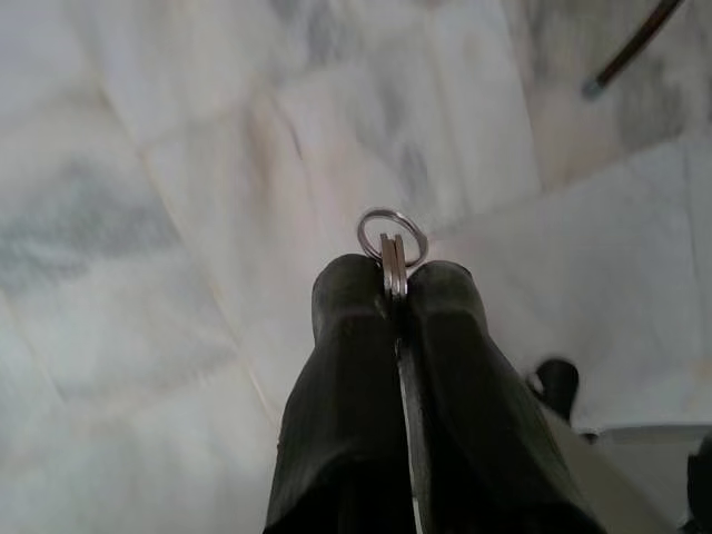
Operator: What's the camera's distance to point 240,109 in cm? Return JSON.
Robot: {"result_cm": 64.9}
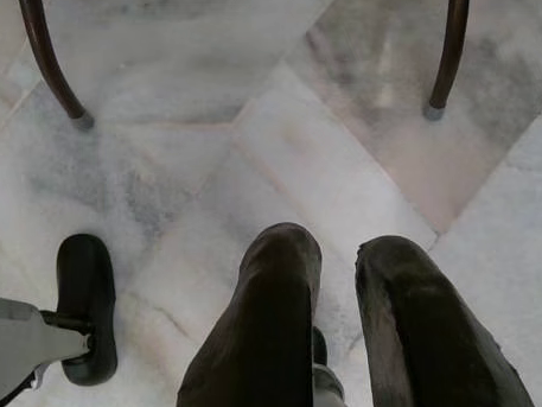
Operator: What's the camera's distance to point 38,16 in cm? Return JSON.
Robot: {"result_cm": 53.9}
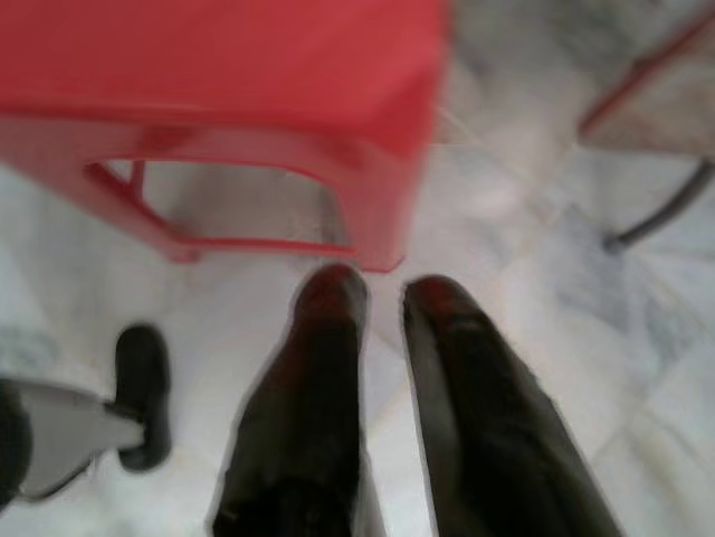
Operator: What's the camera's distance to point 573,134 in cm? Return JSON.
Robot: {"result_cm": 69.1}
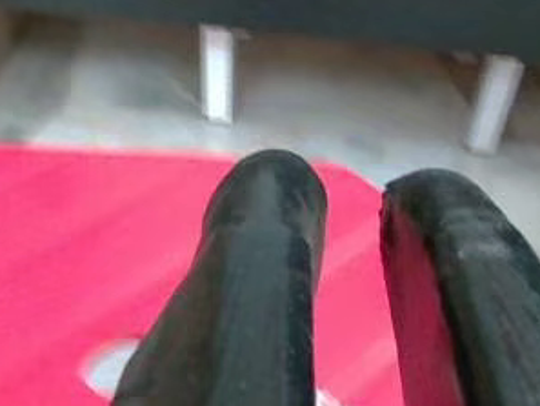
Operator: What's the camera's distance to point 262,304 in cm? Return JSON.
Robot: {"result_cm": 6.3}
